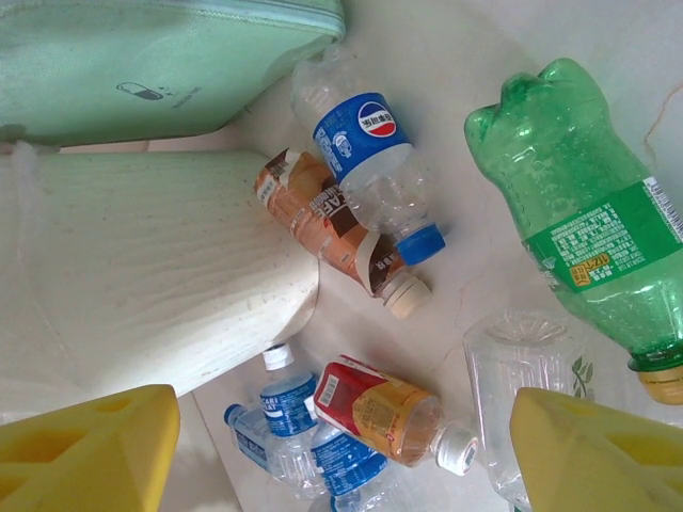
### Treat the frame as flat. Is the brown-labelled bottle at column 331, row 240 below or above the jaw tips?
above

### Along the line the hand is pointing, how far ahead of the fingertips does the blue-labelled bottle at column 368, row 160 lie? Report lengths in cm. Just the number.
19.6

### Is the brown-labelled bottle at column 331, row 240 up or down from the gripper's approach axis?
down

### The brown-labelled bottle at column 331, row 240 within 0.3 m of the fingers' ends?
yes

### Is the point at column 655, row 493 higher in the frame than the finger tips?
no

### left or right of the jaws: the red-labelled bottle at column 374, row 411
right

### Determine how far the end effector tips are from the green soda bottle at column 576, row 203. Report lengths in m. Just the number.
0.140

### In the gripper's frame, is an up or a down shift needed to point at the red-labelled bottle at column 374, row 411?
down

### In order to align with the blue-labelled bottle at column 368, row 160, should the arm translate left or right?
right

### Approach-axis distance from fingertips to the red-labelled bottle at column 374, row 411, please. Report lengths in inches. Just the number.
6.5

